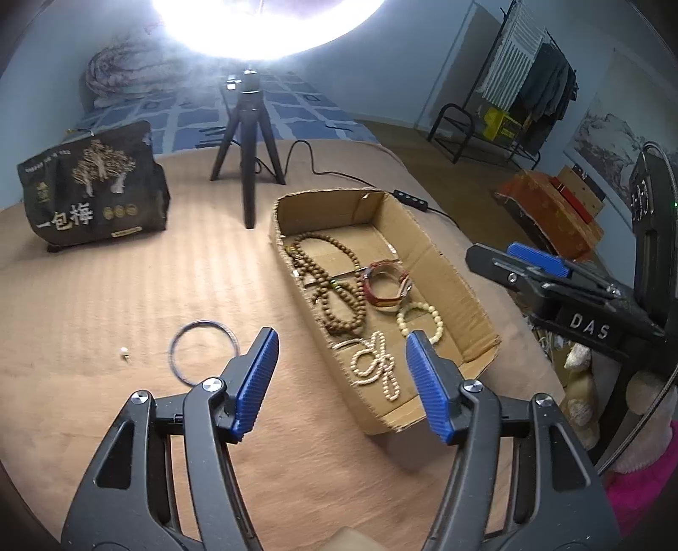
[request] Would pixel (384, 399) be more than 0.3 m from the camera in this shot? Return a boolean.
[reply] false
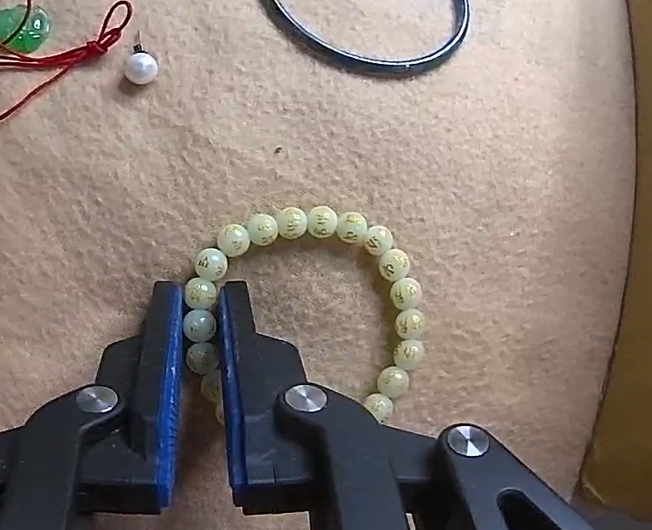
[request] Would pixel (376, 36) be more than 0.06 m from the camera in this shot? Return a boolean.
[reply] true
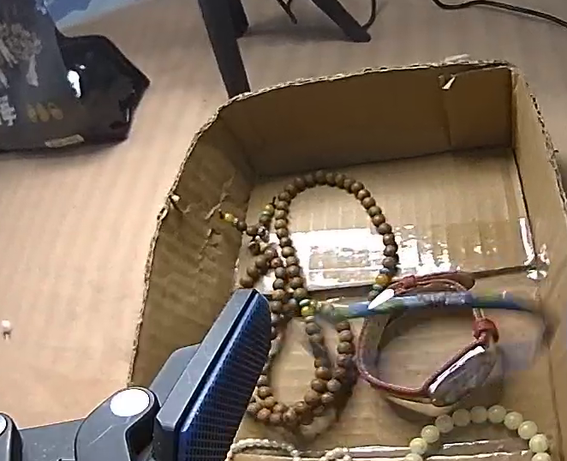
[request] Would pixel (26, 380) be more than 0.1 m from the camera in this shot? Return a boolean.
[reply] true
